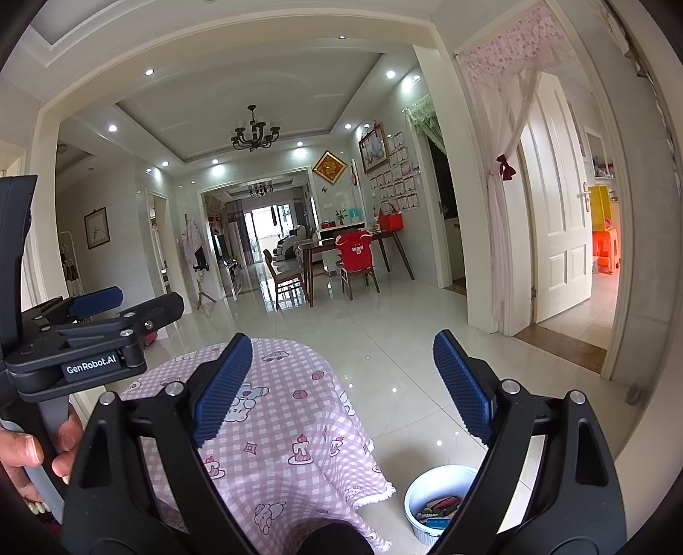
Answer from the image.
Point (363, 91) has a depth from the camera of 2.782 m.
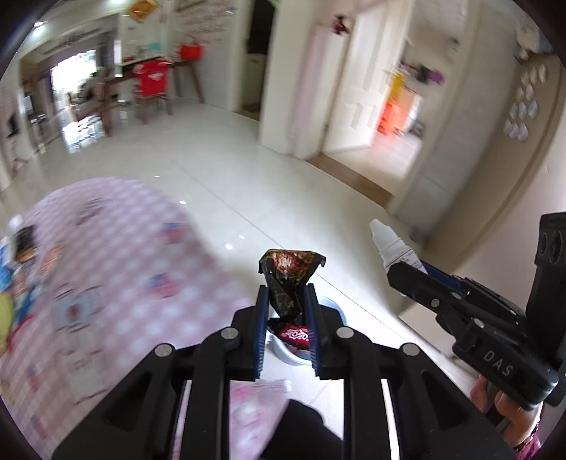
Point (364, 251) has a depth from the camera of 1.176 m.
